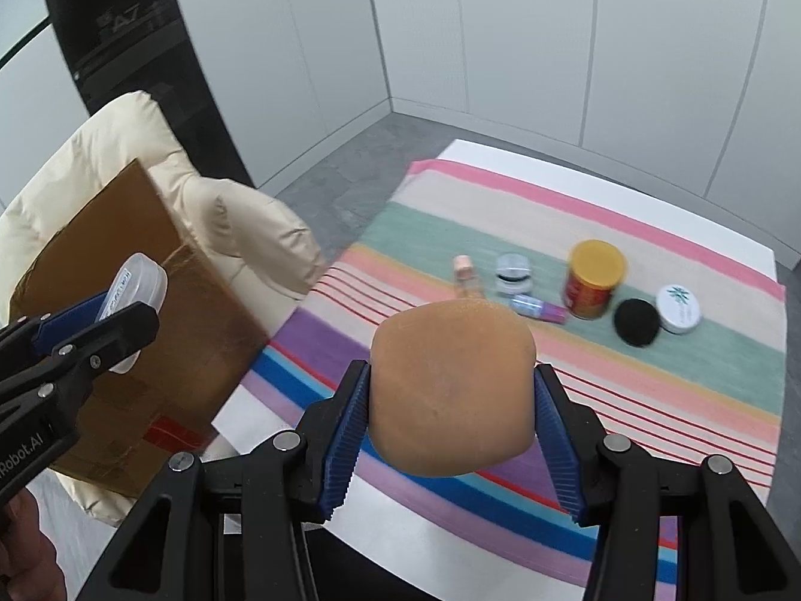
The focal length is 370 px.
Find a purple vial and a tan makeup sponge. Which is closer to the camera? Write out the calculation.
Purple vial: at (539, 309), depth ≈ 35.7 cm
Tan makeup sponge: at (452, 384), depth ≈ 11.0 cm
Depths: 11.0 < 35.7
Answer: tan makeup sponge
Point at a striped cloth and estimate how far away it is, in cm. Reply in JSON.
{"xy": [566, 354], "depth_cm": 34.2}
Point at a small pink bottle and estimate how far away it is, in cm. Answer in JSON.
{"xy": [467, 273], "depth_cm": 39.6}
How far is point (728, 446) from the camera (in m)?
0.253
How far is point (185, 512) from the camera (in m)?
0.047
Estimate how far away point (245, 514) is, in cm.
5.1
